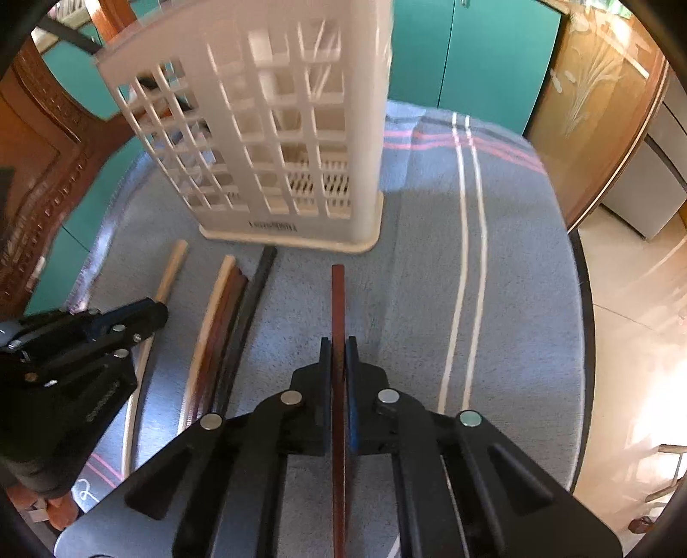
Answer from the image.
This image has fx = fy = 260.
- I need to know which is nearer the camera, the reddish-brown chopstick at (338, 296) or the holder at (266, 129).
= holder
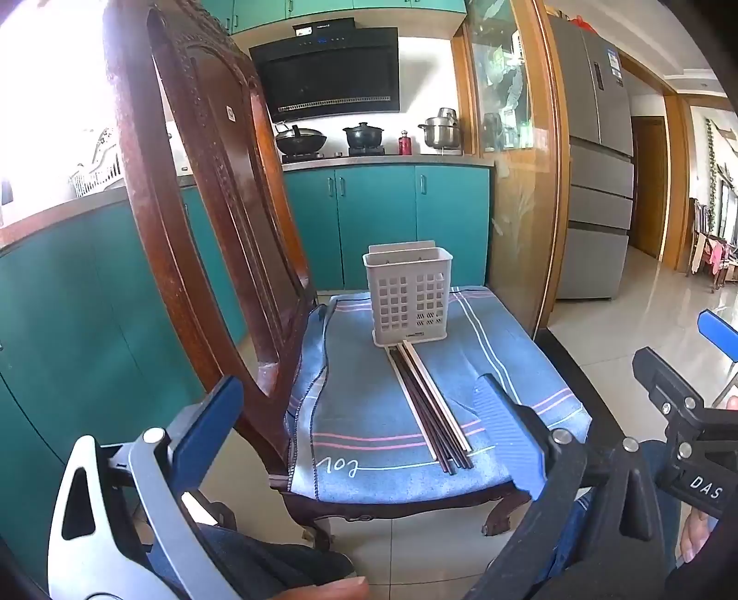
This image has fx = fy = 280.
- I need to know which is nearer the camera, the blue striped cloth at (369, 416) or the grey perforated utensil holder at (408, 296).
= blue striped cloth
